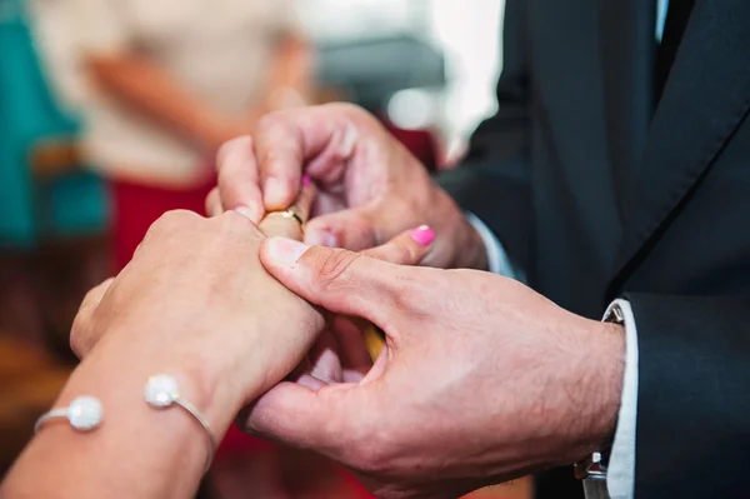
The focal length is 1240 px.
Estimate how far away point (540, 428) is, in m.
0.458
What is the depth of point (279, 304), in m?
0.501
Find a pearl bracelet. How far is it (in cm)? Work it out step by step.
Location: (155, 399)
Edges: (44, 413), (208, 422)
Apparent span = sqrt((208 - 44)^2 + (422 - 413)^2) = 164 px
Real span ≈ 5.8 cm
Distance = focal length * real span / apparent span = 1240 * 5.8 / 164 = 43.9 cm
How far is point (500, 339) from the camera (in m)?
0.458
